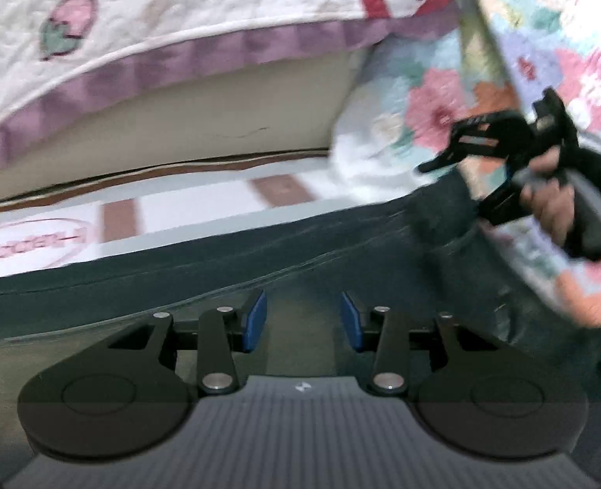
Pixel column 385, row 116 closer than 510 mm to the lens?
Yes.
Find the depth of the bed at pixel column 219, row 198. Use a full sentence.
The bed at pixel column 219, row 198 is at a depth of 314 mm.
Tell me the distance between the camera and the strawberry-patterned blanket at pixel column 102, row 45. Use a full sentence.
The depth of the strawberry-patterned blanket at pixel column 102, row 45 is 197 mm.
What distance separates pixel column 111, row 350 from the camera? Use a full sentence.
Relative to the camera, pixel column 111, row 350 sits at a depth of 66 mm.
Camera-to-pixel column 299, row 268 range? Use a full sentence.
Pixel column 299, row 268 has a depth from the camera of 239 mm.
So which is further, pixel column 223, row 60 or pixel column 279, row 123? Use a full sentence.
Of pixel column 223, row 60 and pixel column 279, row 123, the more distant from the viewpoint is pixel column 279, row 123.
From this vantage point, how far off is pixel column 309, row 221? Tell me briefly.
The depth of pixel column 309, row 221 is 282 mm.
